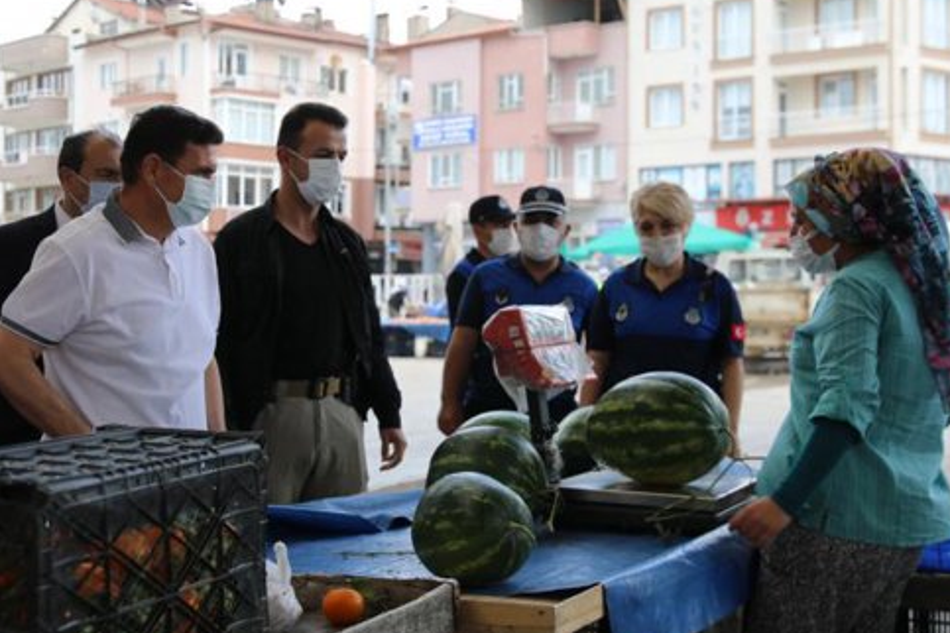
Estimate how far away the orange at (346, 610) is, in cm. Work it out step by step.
Edges: (321, 607), (366, 607)
True size ≈ 8.0 cm
Size in the image = 366 − 321 = 45 px
Focal length ≈ 1350 px
Distance = focal length × true size / size in the image = 1350 × 8.0 / 45 = 240.0 cm
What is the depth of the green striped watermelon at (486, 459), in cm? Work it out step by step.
Edges: (430, 458), (550, 492)
True size ≈ 30.8 cm
Size in the image = √((550 − 430)² + (492 − 458)²) = 125 px
Distance = focal length × true size / size in the image = 1350 × 30.8 / 125 = 332.6 cm
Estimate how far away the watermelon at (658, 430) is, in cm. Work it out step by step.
Edges: (586, 432), (730, 432)
True size ≈ 37.8 cm
Size in the image = 730 − 586 = 144 px
Distance = focal length × true size / size in the image = 1350 × 37.8 / 144 = 354.4 cm
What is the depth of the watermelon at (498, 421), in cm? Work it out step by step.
Edges: (457, 427), (531, 435)
True size ≈ 19.9 cm
Size in the image = √((531 − 457)² + (435 − 427)²) = 74 px
Distance = focal length × true size / size in the image = 1350 × 19.9 / 74 = 363.0 cm
